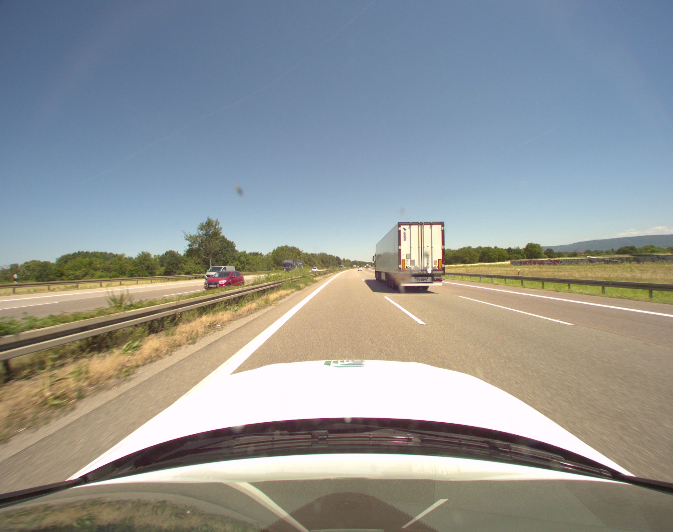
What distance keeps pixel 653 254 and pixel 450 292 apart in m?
71.9

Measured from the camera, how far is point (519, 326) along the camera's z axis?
6.31 m

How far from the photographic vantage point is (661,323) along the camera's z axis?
21.3 ft

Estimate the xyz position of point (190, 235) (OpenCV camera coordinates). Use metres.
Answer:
(-27.03, -5.14, 45.18)

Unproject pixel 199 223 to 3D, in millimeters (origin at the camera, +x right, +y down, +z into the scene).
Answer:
(-25754, -7268, 45622)

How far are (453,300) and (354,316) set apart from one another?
576 cm

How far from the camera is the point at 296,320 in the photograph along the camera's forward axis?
7107mm

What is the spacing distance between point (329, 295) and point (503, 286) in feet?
43.0

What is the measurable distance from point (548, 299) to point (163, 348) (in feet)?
46.2

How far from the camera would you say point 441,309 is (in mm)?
8702

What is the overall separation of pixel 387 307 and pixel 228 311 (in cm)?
558

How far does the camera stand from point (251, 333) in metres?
5.81

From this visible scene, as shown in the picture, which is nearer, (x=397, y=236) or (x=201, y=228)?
(x=397, y=236)

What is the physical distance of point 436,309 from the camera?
29.3 feet

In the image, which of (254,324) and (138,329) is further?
(254,324)

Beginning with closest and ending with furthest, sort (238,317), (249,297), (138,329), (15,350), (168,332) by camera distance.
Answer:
(15,350)
(138,329)
(168,332)
(238,317)
(249,297)

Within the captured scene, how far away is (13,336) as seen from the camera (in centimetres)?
318

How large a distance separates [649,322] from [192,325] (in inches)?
466

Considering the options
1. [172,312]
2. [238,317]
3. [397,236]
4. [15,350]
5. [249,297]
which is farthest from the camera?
[397,236]

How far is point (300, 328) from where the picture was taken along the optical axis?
6.24 metres

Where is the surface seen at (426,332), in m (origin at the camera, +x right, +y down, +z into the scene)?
(1.95, 1.54, 5.77)

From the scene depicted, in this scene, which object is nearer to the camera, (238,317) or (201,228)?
(238,317)

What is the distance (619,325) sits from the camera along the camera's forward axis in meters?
6.29
